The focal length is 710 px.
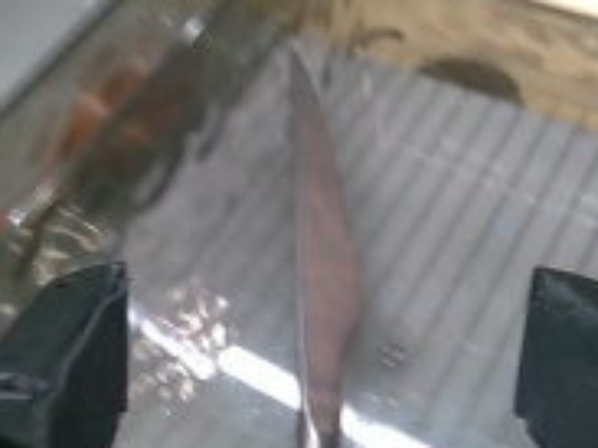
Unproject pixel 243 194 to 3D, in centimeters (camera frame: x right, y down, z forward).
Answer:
(-2.0, -1.0, 24.7)

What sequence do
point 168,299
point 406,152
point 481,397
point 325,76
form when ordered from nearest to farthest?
point 481,397 → point 168,299 → point 406,152 → point 325,76

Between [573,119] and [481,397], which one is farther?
[573,119]

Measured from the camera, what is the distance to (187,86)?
0.24 meters

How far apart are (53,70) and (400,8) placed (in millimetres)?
143

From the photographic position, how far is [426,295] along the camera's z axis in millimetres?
221

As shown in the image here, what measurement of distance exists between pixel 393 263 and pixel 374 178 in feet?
0.11

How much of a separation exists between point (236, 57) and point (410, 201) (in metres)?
0.08

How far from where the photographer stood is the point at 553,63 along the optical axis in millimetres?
260

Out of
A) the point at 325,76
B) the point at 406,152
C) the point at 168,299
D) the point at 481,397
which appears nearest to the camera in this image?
the point at 481,397

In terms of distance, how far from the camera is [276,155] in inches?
10.09

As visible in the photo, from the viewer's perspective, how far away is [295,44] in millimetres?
275

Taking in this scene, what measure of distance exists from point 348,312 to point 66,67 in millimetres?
108

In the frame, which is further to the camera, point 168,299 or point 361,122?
point 361,122

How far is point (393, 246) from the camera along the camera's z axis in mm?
232

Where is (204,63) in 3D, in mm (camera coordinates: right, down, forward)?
(-32, -54, 240)

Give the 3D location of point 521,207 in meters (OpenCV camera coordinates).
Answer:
(0.072, -0.005, 0.237)

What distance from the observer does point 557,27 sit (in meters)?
0.25

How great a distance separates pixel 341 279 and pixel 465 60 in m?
0.10

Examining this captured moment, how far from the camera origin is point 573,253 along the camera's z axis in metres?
0.23

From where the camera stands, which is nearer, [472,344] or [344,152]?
[472,344]

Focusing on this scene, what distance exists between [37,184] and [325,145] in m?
0.10

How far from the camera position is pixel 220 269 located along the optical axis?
0.23 meters
